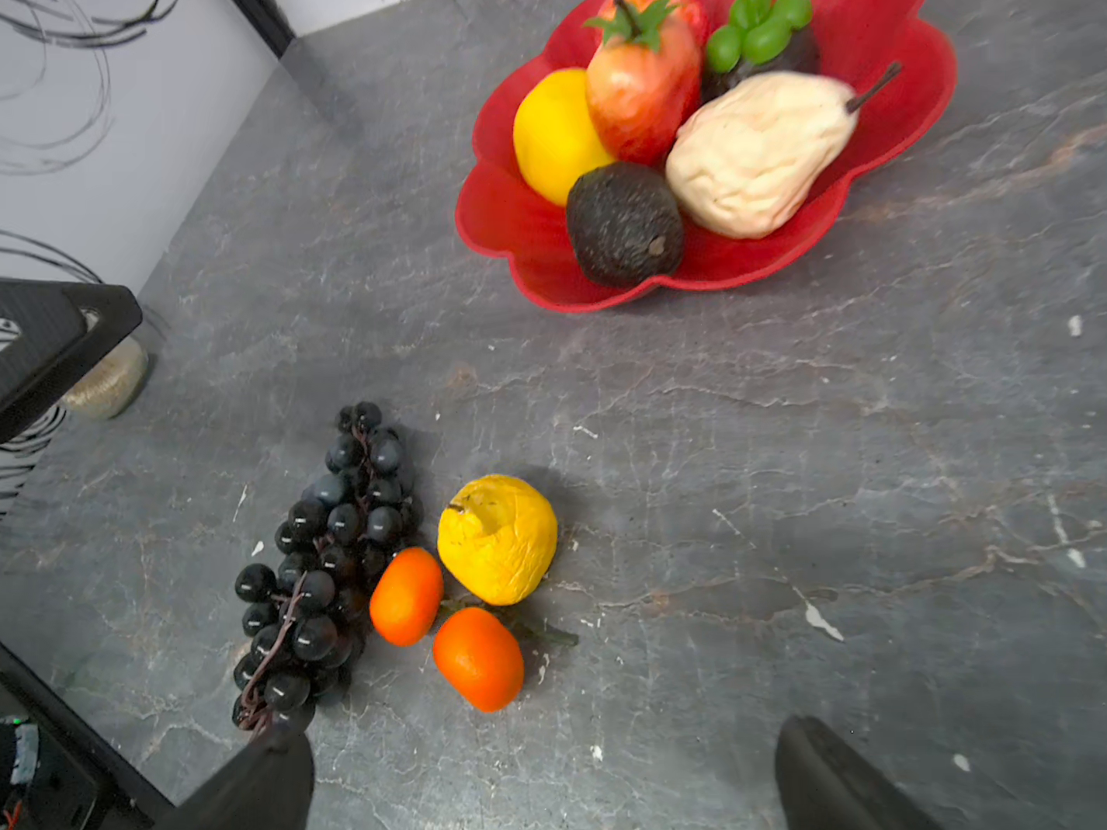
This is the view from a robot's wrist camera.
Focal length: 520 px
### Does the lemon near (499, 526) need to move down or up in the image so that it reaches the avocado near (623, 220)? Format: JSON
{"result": "up"}

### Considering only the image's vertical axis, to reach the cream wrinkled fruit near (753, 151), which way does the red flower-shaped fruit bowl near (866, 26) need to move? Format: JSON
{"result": "down"}

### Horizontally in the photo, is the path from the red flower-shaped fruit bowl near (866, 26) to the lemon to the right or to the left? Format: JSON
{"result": "left"}

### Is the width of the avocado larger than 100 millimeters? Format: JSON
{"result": false}

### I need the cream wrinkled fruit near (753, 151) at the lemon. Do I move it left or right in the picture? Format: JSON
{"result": "left"}

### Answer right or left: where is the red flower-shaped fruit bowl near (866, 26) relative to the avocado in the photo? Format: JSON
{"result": "right"}

